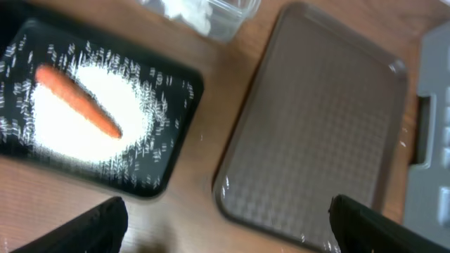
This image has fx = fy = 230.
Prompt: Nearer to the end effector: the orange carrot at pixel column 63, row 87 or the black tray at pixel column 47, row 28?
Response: Out of the black tray at pixel column 47, row 28 and the orange carrot at pixel column 63, row 87, the TCP is closer to the orange carrot.

